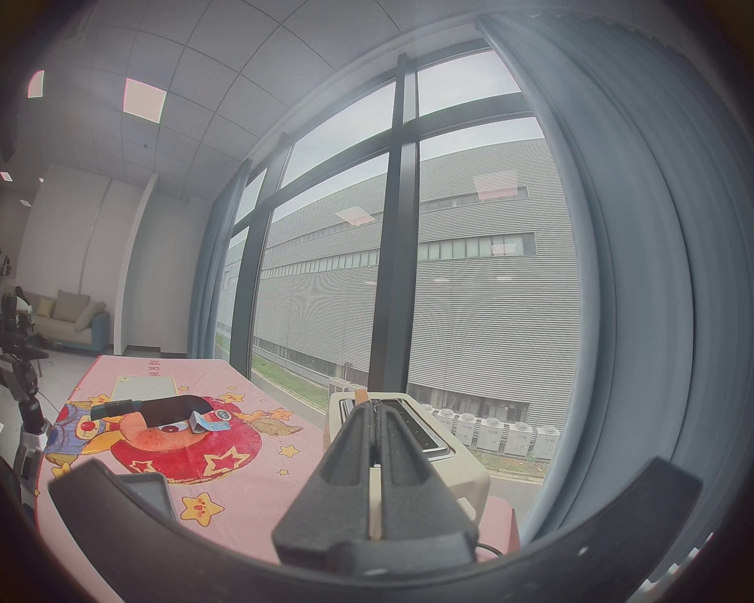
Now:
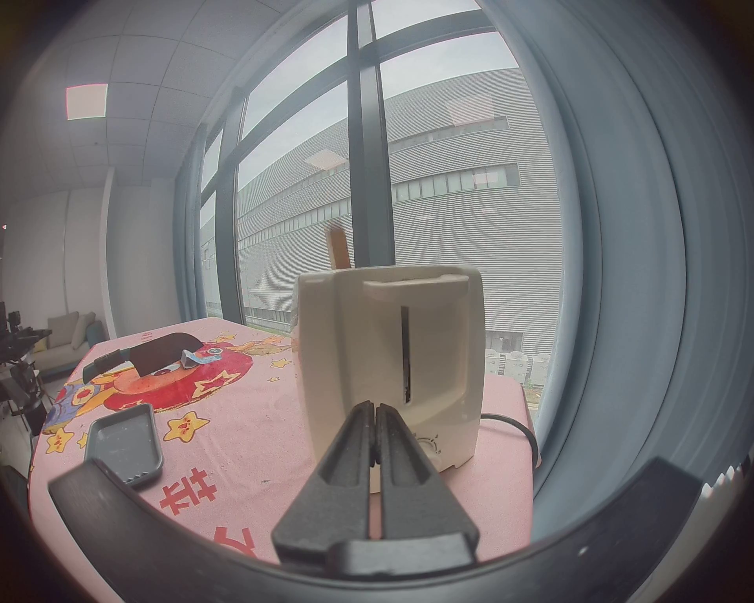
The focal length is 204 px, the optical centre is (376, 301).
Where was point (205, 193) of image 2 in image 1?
[238, 226]
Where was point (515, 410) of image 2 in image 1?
[501, 536]
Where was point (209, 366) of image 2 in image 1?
[218, 436]
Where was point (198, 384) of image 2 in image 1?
[208, 459]
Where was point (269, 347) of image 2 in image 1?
[277, 424]
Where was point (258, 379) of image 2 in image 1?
[269, 468]
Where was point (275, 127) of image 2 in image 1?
[314, 184]
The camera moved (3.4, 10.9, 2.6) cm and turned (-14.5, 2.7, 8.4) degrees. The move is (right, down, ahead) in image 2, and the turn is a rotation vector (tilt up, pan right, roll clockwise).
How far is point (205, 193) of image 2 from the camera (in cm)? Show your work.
In image 1: (238, 226)
Lens distortion: too large to triangulate
Depth: about 169.8 cm
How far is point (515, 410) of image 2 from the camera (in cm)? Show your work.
In image 1: (501, 536)
Lens distortion: too large to triangulate
Depth: about 19.0 cm
